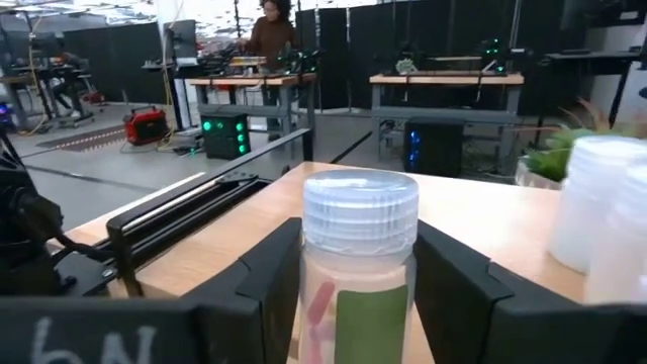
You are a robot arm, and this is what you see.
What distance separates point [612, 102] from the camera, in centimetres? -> Somewhere near 292.0 cm.
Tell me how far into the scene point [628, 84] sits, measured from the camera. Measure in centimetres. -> That's 279.0 cm.
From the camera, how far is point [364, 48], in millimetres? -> It's about 3499 mm away.
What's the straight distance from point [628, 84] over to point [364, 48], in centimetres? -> They're about 235.4 cm apart.
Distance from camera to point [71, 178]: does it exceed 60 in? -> yes
